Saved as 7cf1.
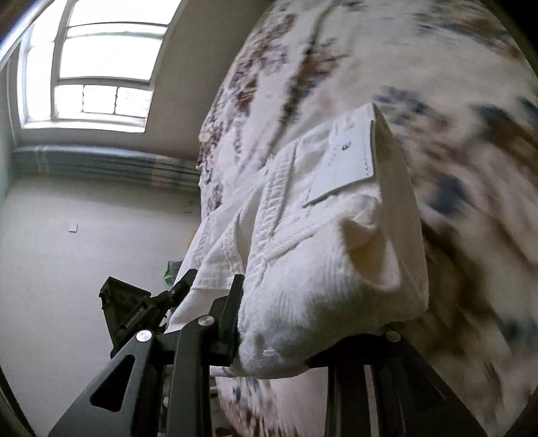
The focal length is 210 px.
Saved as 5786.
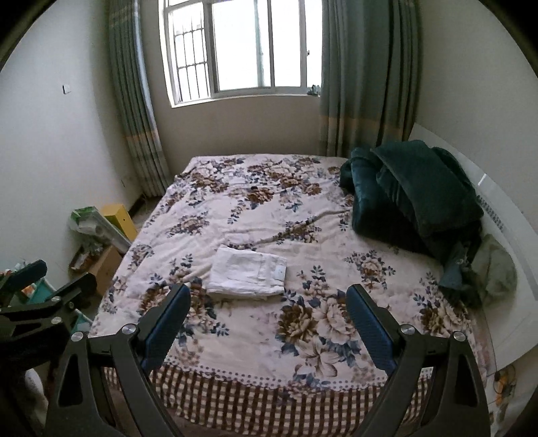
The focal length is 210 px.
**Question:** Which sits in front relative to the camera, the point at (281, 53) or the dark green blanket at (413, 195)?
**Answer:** The dark green blanket at (413, 195).

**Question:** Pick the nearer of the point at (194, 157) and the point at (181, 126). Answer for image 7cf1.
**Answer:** The point at (181, 126).

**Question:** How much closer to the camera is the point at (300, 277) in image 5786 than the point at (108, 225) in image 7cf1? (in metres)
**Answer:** 0.72m.

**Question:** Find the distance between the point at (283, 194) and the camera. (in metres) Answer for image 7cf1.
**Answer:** Approx. 0.13m.

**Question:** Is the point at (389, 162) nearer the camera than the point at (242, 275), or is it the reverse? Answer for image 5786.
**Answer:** The point at (242, 275).

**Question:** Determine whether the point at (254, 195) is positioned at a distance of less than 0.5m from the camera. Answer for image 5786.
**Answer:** No.

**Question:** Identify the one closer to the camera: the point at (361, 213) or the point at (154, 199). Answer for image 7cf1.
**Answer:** The point at (361, 213).

